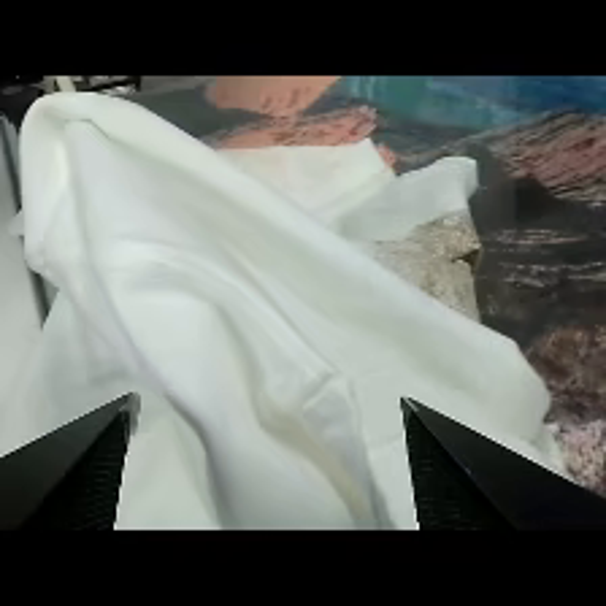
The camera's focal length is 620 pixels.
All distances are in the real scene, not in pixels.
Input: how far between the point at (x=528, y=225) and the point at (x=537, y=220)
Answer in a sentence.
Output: The estimated distance from the point at (x=537, y=220) to the point at (x=528, y=225) is 7mm.
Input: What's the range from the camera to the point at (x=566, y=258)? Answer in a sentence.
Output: The camera sees the point at (x=566, y=258) at a depth of 419mm.
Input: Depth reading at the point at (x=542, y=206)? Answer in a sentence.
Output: The z-distance from the camera to the point at (x=542, y=206) is 449mm.
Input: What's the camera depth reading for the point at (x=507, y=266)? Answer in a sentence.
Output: From the lens, the point at (x=507, y=266) is about 428mm away.
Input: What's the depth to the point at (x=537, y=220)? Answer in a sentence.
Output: The range from the camera to the point at (x=537, y=220) is 444mm.
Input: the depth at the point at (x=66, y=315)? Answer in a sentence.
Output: Measured from the camera, the point at (x=66, y=315) is 509mm away.
